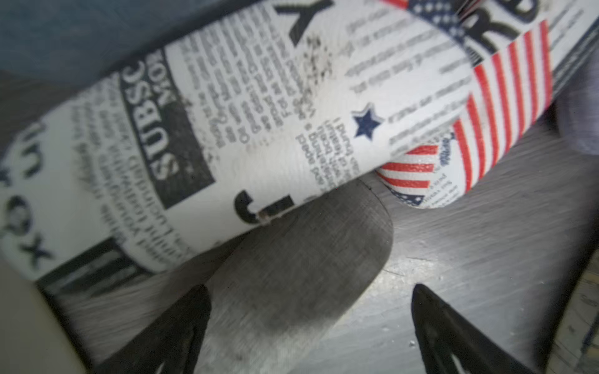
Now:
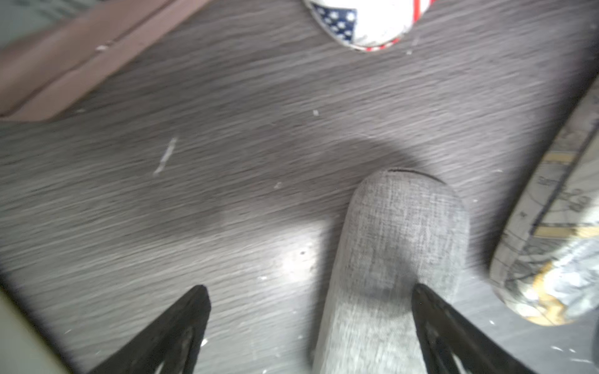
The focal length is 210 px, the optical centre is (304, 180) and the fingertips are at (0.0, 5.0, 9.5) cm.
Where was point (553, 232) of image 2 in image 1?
out of view
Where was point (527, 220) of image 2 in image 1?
[577, 337]
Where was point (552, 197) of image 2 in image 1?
[596, 319]
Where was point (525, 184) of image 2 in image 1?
[568, 296]
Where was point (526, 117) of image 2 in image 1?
[560, 237]
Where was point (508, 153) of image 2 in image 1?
[548, 267]
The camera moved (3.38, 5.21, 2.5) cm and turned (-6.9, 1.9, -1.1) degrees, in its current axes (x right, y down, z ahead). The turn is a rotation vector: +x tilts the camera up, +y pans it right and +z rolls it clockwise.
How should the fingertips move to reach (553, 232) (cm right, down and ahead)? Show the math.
Same point in image 1: out of view, so can't triangulate
Depth by eye ~ 9.7 cm
Right of the camera = (x - centre x) * depth / focal length = (553 - 304) * 9.7 / 210 = 11.5 cm
Down from the camera = (y - centre y) * depth / focal length = (232 - 180) * 9.7 / 210 = 2.4 cm
Offset = (right, down, depth) - fingertips = (11.5, 2.4, 9.7) - (0.0, 5.0, 9.5) = (11.5, -2.6, 0.2) cm
If I closed now, would that point be between the fingertips? no
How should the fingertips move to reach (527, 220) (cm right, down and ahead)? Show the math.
Same point in image 1: (577, 337)
Lens distortion: small, but non-square pixels can throw off triangulation
Depth by eye ~ 10.8 cm
Right of the camera = (x - centre x) * depth / focal length = (527 - 304) * 10.8 / 210 = 11.5 cm
Down from the camera = (y - centre y) * depth / focal length = (220 - 180) * 10.8 / 210 = 2.1 cm
Offset = (right, down, depth) - fingertips = (11.5, 2.1, 10.8) - (0.0, 5.0, 9.5) = (11.5, -2.9, 1.3) cm
If I closed now, would that point be between the fingertips? no
